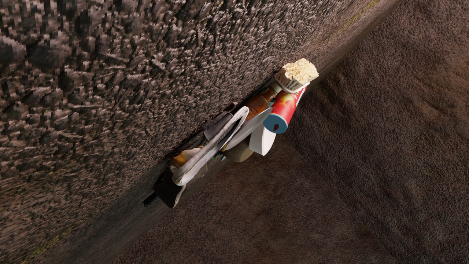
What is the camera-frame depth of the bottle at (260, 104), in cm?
99.1
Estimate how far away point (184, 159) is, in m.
0.876
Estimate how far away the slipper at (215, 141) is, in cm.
83.7
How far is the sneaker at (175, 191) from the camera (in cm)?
103.5
